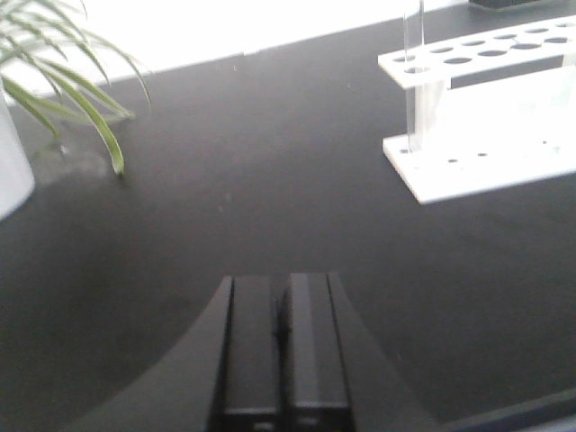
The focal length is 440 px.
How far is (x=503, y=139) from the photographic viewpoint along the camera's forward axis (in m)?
0.407

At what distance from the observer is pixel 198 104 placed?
64.8 cm

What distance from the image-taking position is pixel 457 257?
1.020 feet

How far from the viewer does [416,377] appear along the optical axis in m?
0.243

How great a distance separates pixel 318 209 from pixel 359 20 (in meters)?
0.587

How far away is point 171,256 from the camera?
36.4 cm

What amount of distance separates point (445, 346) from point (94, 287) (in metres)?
0.256

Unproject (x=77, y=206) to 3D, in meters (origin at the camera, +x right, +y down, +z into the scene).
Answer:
(-0.207, 0.009, 0.457)

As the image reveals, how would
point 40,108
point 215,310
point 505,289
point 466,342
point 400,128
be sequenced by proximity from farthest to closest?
point 40,108 → point 400,128 → point 505,289 → point 466,342 → point 215,310

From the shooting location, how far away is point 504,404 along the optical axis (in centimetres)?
22.6

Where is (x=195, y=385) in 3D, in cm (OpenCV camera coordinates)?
(-1.4, 3.1, 7.3)

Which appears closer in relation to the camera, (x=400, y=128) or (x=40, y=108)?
(x=400, y=128)

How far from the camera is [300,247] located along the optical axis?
0.348 metres

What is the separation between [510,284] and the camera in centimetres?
28.5

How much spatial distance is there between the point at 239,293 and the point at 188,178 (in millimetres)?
376

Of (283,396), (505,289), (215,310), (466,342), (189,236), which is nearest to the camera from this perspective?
(283,396)

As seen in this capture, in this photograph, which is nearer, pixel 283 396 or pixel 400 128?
pixel 283 396

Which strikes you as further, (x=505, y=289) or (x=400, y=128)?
(x=400, y=128)

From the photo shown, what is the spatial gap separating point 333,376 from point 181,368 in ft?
0.089

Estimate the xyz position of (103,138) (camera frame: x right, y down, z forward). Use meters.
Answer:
(-0.214, -0.073, 0.541)

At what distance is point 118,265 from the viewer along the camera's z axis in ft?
1.194

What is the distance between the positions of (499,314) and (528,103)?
0.677 ft

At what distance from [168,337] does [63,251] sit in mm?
161
